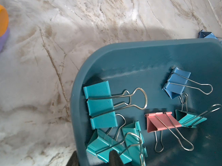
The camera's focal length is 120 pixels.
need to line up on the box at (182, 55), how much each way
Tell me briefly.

Go 12.2 centimetres right and 5.6 centimetres up.

